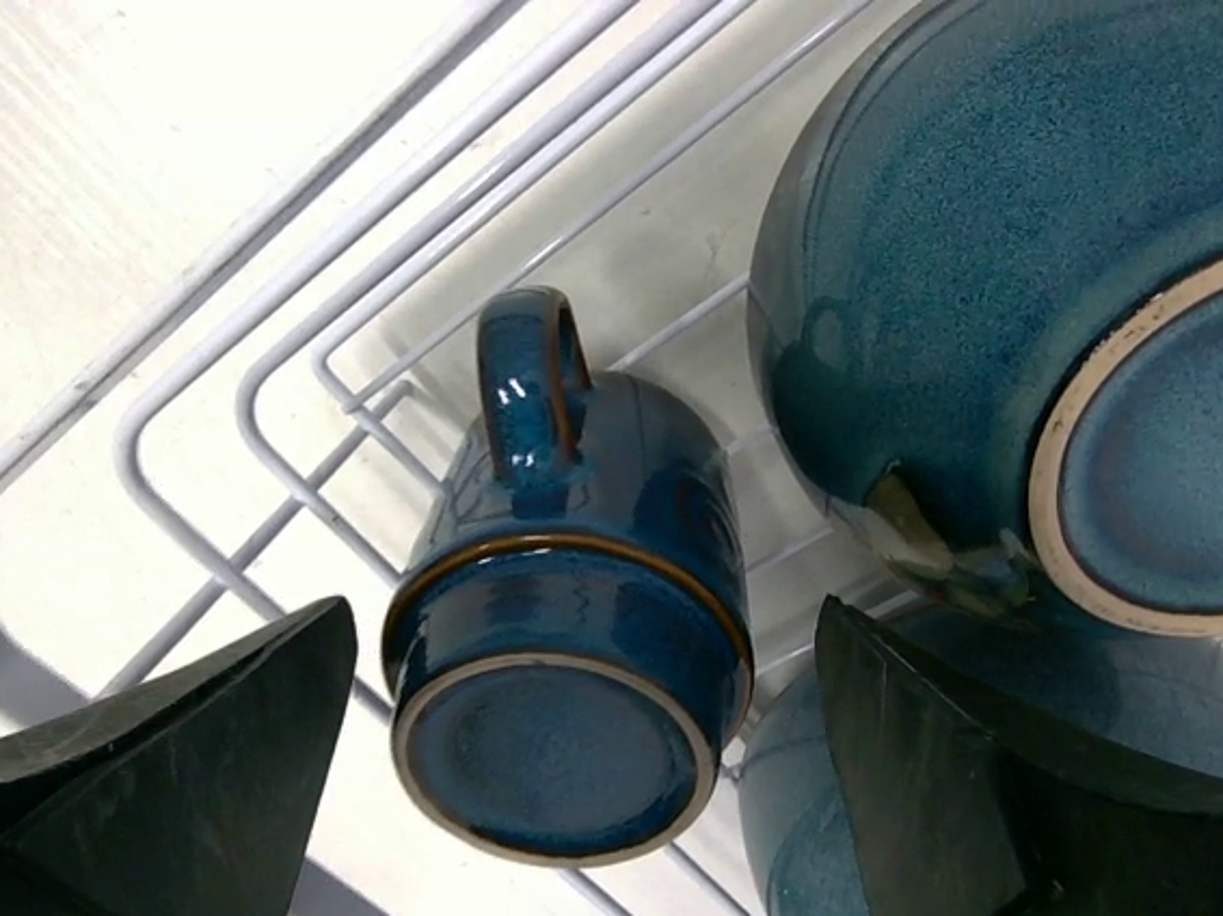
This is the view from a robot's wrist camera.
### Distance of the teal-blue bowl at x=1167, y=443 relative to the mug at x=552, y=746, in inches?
Roughly 3.7 inches in a straight line.

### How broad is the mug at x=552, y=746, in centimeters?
It measures about 5.9 centimeters.

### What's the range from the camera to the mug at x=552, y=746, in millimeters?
Its depth is about 130 millimeters.

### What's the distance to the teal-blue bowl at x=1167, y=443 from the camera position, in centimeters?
Depth: 10.8 centimeters.

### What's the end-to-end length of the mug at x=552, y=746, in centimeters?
Estimated 9.7 centimeters.

